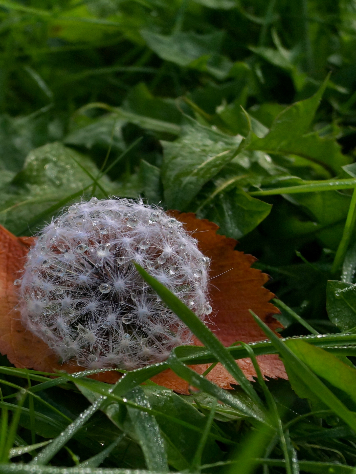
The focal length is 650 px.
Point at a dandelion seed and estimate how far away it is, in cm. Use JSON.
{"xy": [111, 284], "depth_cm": 13.8}
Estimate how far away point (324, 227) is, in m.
0.170
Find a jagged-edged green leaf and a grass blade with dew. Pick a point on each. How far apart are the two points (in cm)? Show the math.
Jagged-edged green leaf: pixel (194, 161), depth ≈ 16.6 cm
Grass blade with dew: pixel (201, 333), depth ≈ 12.3 cm
Difference in the image plane ≈ 3.8 cm
Depth difference = 16.6 - 12.3 = 4.3 cm
Straight-line distance = sqrt(difference in the image plane^2 + depth difference^2) = sqrt(3.8^2 + 4.3^2) = 5.7 cm
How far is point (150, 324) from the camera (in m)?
0.137
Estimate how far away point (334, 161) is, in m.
0.182
